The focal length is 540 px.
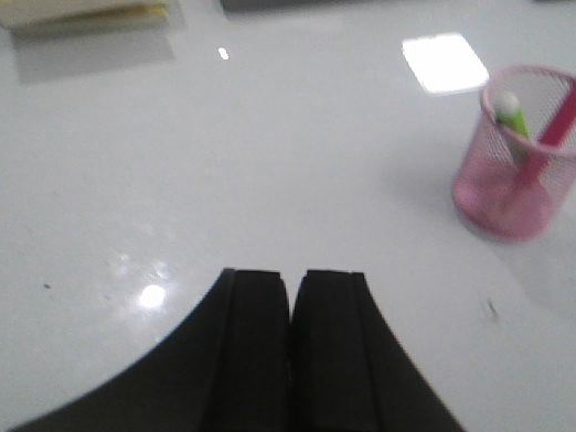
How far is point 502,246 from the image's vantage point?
1.377 feet

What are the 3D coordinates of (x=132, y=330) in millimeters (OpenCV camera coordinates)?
(-103, 76, 367)

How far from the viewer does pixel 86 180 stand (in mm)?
445

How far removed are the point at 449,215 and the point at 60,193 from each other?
312mm

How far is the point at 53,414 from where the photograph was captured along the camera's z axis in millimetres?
69

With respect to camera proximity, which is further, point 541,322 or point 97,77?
point 97,77

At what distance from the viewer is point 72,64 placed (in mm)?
534

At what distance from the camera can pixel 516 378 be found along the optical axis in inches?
14.09

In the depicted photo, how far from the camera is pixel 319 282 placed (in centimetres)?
11.1

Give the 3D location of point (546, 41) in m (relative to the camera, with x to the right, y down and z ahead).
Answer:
(0.282, -0.190, 0.582)

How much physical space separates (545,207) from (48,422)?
0.393 m

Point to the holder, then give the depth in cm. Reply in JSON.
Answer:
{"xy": [530, 162], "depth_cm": 36.1}

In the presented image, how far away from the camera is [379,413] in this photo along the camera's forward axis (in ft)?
0.247

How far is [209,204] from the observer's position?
434 millimetres

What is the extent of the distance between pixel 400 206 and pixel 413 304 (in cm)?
8.8

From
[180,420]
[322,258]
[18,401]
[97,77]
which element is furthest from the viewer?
[97,77]

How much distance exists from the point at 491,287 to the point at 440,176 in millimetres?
108

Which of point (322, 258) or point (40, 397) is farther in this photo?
point (322, 258)
